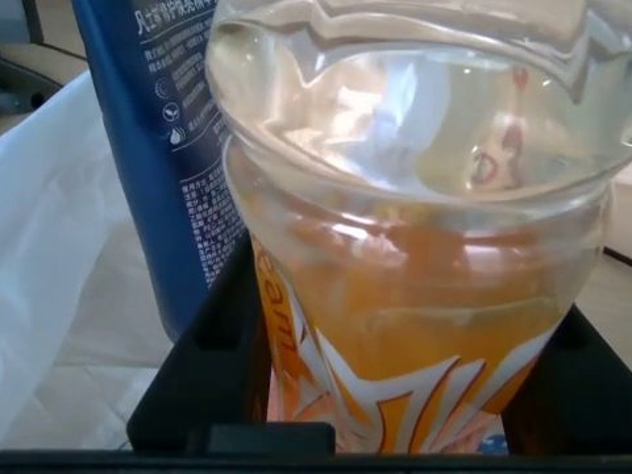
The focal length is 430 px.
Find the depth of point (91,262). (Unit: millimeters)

About 212 millimeters.

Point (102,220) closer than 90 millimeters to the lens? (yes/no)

No.

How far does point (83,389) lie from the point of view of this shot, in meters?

About 0.20 meters.

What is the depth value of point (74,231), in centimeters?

About 19 centimeters.

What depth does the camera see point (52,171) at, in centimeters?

About 17 centimeters.

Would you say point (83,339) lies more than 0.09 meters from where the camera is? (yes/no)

Yes.

